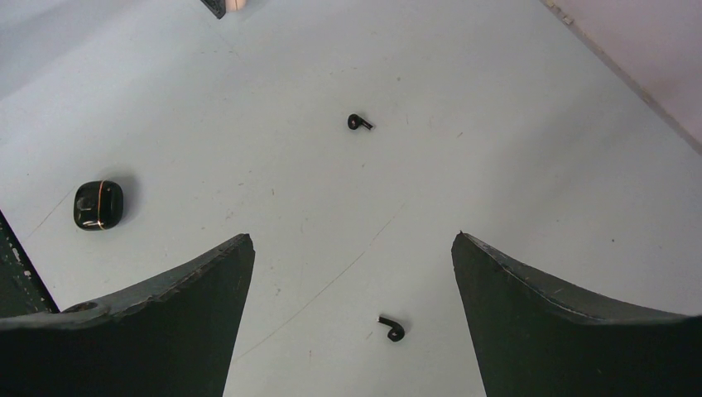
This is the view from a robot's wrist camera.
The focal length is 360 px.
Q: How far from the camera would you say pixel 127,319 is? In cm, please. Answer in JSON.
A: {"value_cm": 6.7}
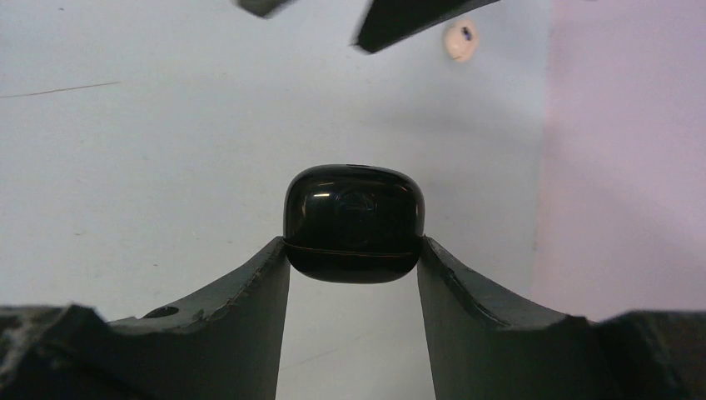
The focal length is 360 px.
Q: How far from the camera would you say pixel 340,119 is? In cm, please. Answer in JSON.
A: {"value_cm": 37.9}
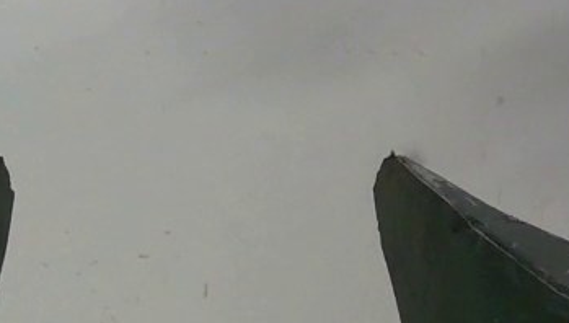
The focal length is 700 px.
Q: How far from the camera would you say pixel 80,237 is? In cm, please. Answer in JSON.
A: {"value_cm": 36.0}
